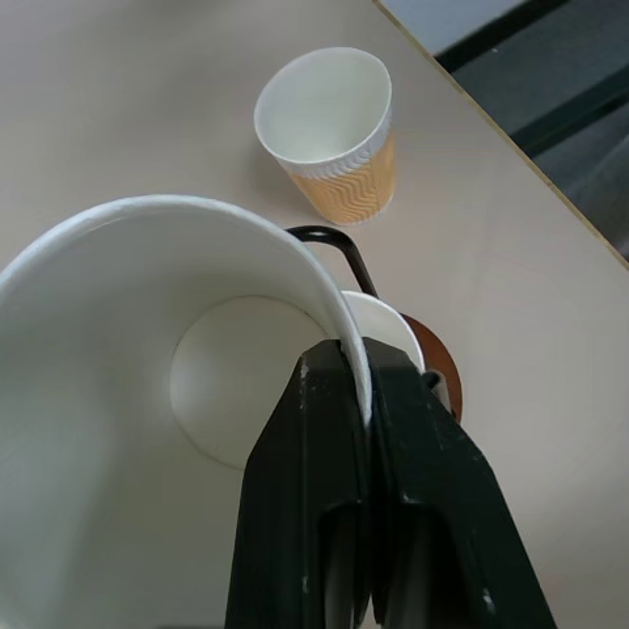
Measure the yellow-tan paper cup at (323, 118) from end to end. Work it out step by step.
Actual size ≈ 9.5 cm
Edge pixels: (320, 51), (328, 219)
Apparent size = √((328 - 320)² + (219 - 51)²) = 168 px
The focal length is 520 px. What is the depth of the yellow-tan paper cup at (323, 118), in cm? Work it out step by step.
Depth = focal length × actual size / apparent size = 520 × 9.5 / 168 = 29.4 cm
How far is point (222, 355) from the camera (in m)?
0.142
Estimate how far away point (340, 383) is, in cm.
7.2
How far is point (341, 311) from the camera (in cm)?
7.3
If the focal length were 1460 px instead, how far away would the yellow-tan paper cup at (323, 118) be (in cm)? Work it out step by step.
Depth = focal length × actual size / apparent size = 1460 × 9.5 / 168 = 82.6 cm
